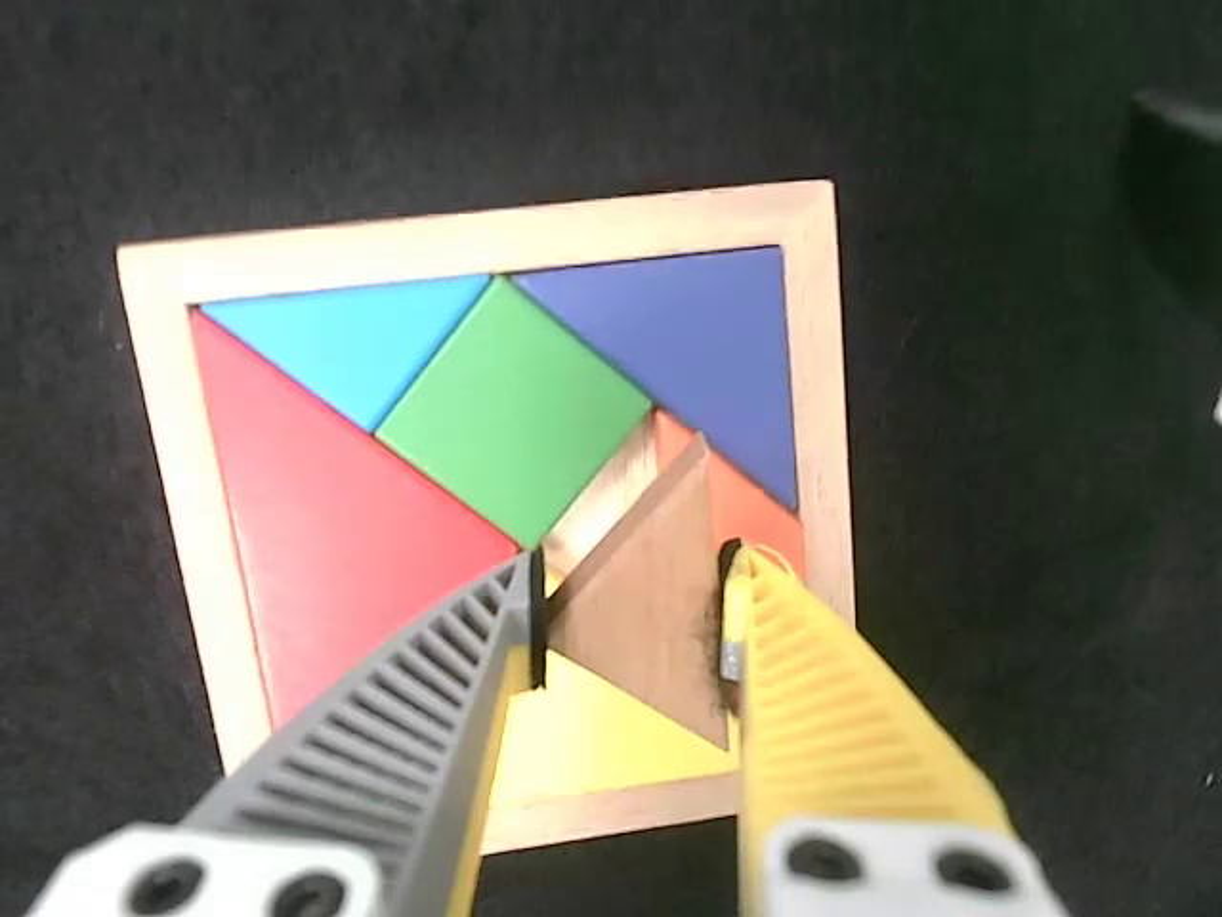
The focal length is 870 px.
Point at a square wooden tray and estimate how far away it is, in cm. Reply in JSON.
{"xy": [478, 239], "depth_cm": 15.2}
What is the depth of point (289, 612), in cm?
15.8
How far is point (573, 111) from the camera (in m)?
0.151
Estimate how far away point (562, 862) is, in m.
0.178
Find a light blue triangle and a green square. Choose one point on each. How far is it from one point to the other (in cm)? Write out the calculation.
Light blue triangle: at (354, 344), depth ≈ 15.1 cm
Green square: at (512, 405), depth ≈ 15.7 cm
Gap in the image plane ≈ 2.9 cm
Depth gap = 15.7 - 15.1 = 0.6 cm
Straight-line distance = √(gap in the image plane² + depth gap²) = √(2.9² + 0.6²) = 3.0 cm
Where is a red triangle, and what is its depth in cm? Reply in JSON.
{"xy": [335, 545], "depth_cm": 15.7}
